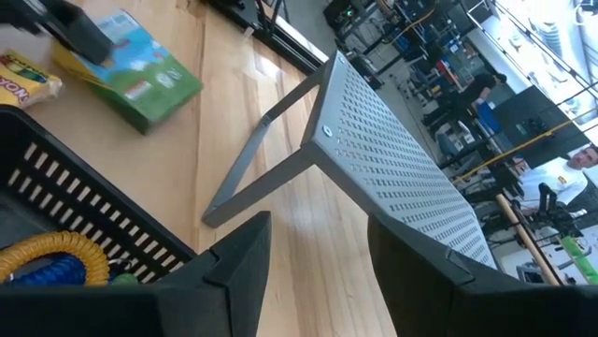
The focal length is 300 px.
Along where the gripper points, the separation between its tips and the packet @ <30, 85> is 10.5 centimetres.
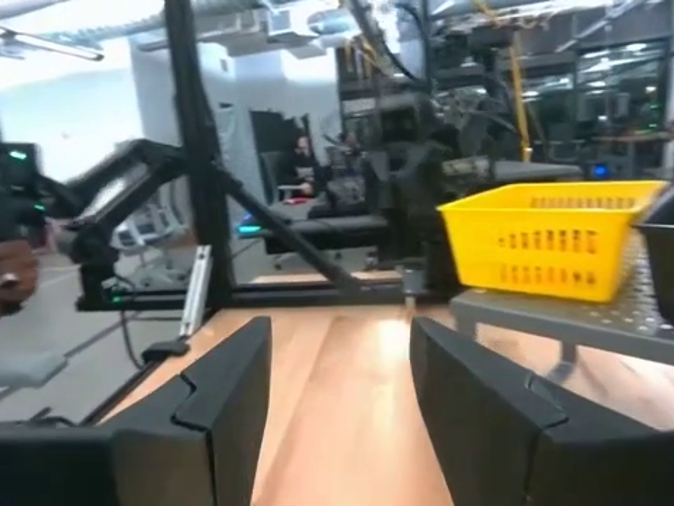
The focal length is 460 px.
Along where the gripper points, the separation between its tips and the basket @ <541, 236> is 16.5 centimetres.
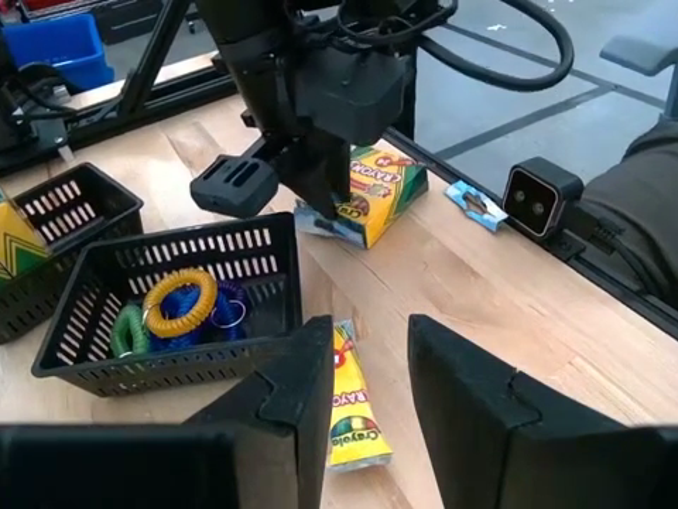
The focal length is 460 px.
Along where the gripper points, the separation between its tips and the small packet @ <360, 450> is 9.1 centimetres.
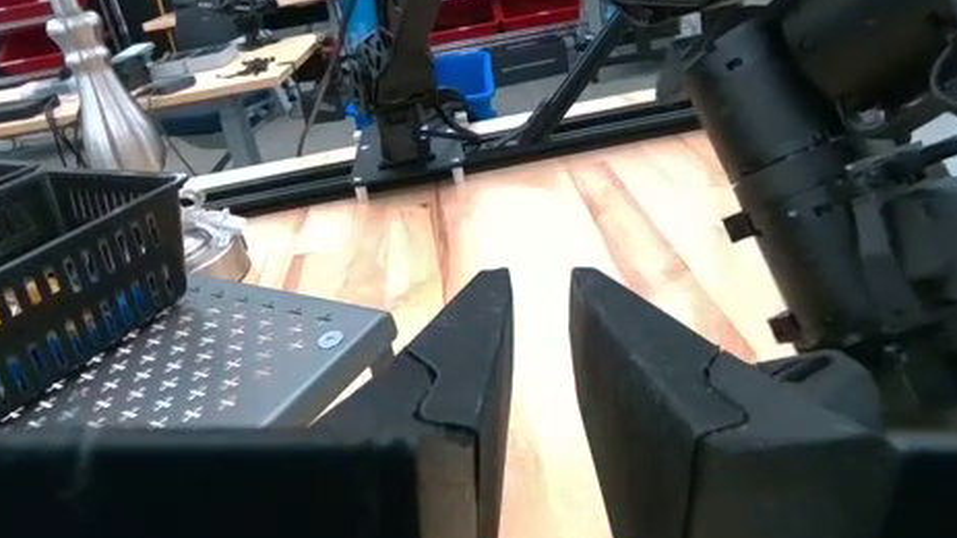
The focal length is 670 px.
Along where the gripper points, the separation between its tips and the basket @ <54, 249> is 11.3 centimetres.
